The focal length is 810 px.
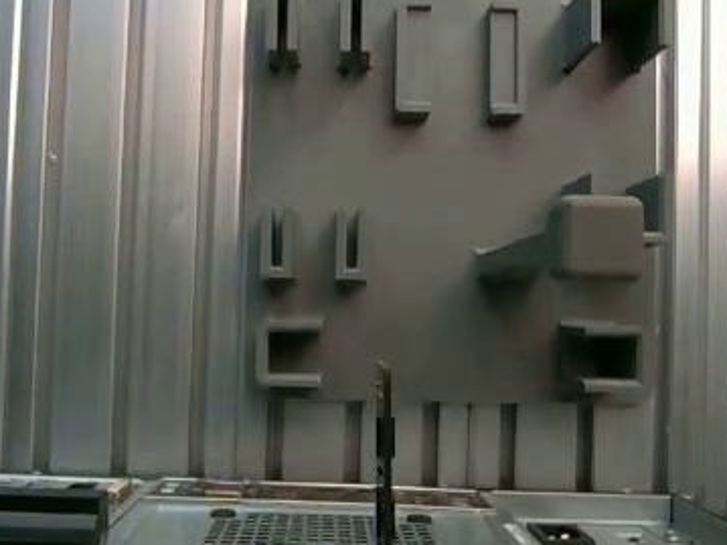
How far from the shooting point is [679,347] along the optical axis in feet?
1.367

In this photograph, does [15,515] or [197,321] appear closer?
[15,515]

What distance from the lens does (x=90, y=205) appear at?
40.6 cm

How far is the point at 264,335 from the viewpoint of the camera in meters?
0.365

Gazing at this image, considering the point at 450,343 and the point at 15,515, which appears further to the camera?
the point at 450,343

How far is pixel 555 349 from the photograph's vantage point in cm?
40.8

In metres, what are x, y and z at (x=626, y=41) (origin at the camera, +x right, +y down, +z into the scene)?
(0.135, -0.118, 0.420)

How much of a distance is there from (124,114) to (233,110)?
5.6 centimetres

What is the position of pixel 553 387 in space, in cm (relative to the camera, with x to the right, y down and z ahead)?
(9.6, 5.8, 40.7)

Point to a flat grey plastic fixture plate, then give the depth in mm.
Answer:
(446, 187), 410 mm

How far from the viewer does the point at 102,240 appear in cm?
40.5

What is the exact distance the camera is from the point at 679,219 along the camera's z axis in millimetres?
421

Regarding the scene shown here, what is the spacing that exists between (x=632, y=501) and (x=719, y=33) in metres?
0.247

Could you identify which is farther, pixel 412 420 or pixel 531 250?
pixel 412 420

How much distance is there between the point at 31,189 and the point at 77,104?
0.163ft

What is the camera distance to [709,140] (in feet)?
1.395

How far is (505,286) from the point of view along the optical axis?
0.409m

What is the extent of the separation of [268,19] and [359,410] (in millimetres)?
198
